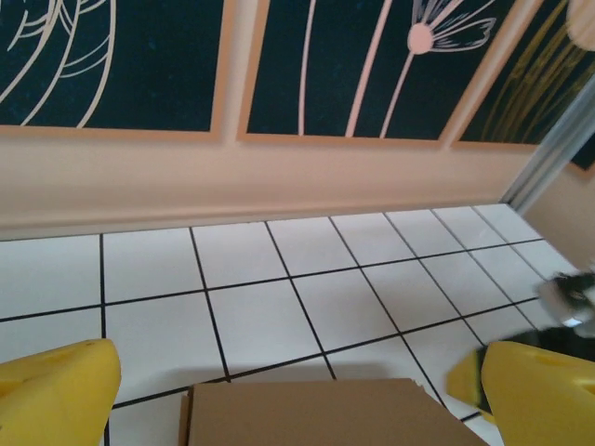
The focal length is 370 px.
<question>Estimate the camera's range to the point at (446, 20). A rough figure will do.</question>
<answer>approx. 43cm</answer>
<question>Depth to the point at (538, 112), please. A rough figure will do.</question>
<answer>approx. 61cm</answer>
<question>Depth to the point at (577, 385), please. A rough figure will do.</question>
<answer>approx. 7cm</answer>
